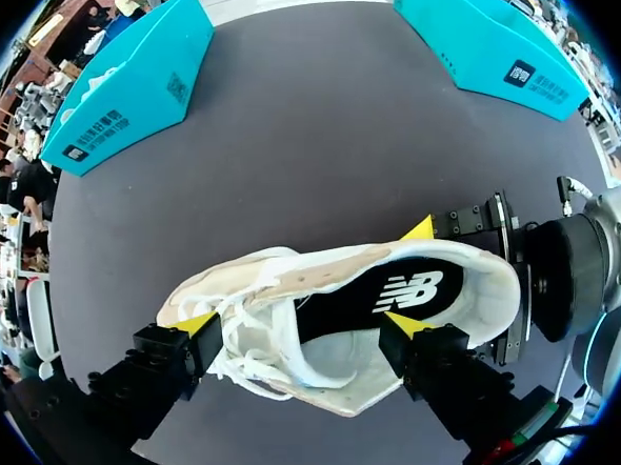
The depth of the black insole at 388,295 is 163 millimeters.
The camera sees the shoe at 335,321 at a depth of 167 millimeters.
The range from the camera to the point at 235,360 is 127 millimeters.
Seen from the camera, the point at 225,205 lies at a depth of 230 millimeters.
From where the picture was taken, the point at 143,308 is about 223 millimeters away.
The range from the camera to the point at 185,211 is 235 millimeters.
As far as I can tell, the point at 192,160 is 247 millimeters from the camera.
The camera's distance to the point at 472,209 comes out to 141 millimeters.
